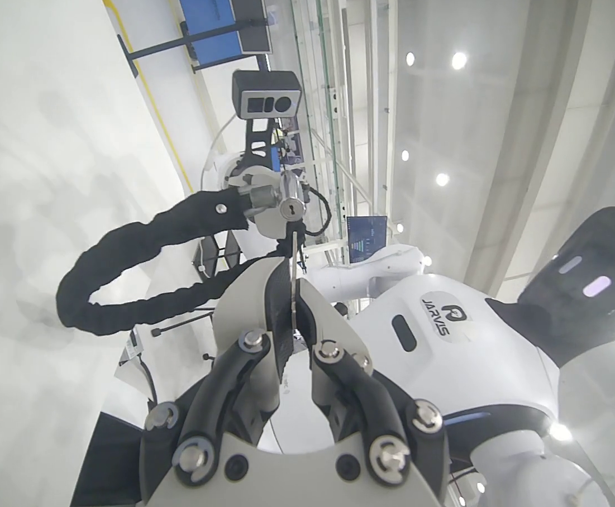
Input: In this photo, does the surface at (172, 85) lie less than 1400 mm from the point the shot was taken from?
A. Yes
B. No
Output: B. No
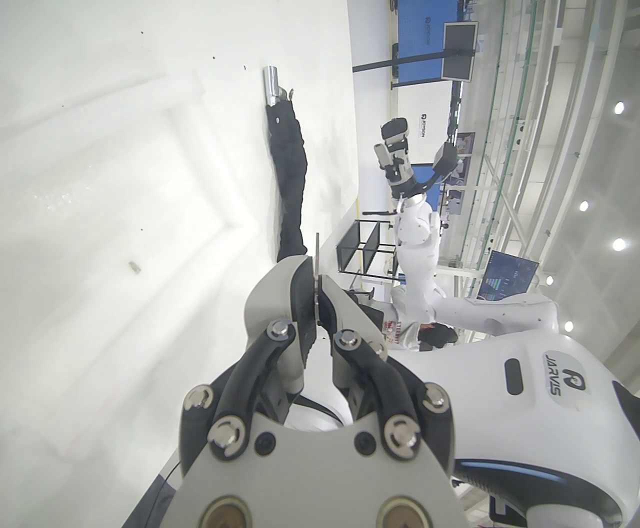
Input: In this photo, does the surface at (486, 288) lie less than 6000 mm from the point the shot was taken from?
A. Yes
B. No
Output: A. Yes
